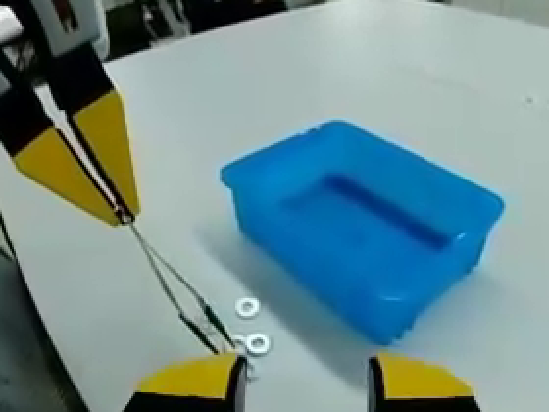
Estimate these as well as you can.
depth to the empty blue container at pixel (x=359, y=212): 32.4 centimetres
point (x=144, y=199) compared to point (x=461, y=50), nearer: Point (x=144, y=199)
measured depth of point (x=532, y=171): 35.1 centimetres
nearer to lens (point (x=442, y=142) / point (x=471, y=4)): Point (x=442, y=142)
